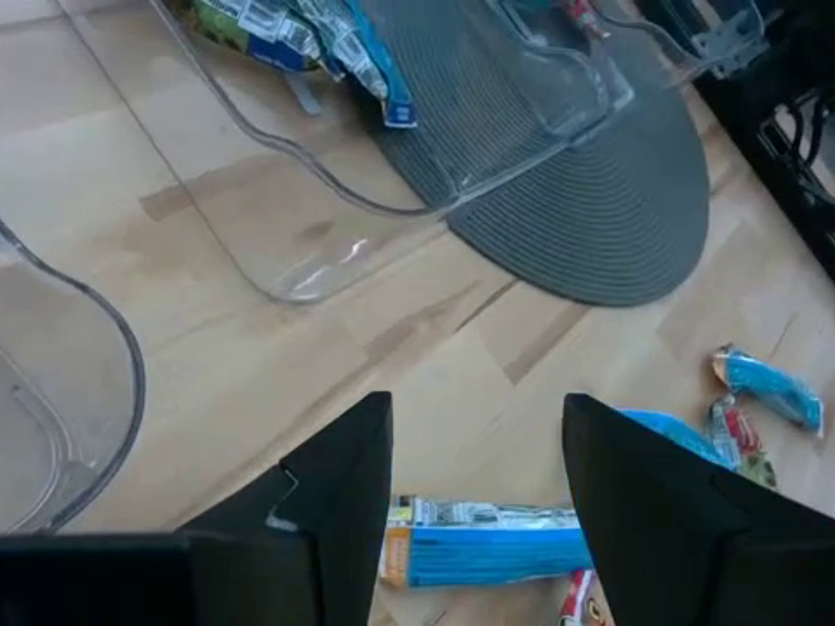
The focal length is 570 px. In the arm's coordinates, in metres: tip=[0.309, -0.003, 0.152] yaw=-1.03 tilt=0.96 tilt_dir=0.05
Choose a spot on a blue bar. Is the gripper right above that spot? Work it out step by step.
Blue bar: at (486, 532)
Going straight down, the gripper lands at: (241, 506)
Offset right in the picture ≈ 0.101 m
Offset up in the picture ≈ -0.006 m
Picture right, in the arm's axes = (cos(yaw), sin(yaw)) = (cos(-1.03), sin(-1.03)) = (0.515, -0.857)
Picture up, in the arm's axes = (-sin(yaw), cos(yaw)) = (0.857, 0.515)
Move = offset right * picture right + offset up * picture up = 0.101 * (0.515, -0.857) + (-0.006) * (0.857, 0.515) = (0.047, -0.090) m
New position = tip + move = (0.309, -0.003) + (0.047, -0.090) = (0.356, -0.093) m
Distance to move = sqrt(0.047^2 + (-0.090)^2) = 0.102 m
Lined up (within 0.02 m)? 0.102 >= 0.02, so no
